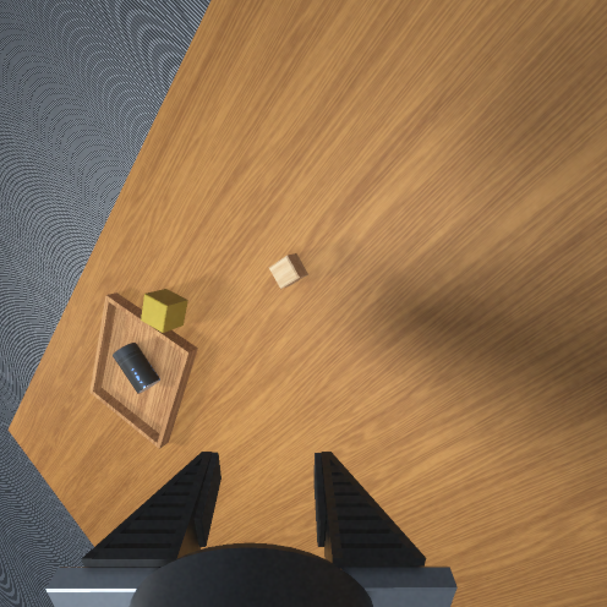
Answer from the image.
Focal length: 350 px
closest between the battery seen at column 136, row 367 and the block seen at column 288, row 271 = block
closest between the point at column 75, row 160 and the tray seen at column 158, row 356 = tray seen at column 158, row 356
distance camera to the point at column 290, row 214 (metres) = 0.35
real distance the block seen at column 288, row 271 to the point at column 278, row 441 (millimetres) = 213
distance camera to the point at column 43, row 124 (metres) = 1.45
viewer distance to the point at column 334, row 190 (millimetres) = 330
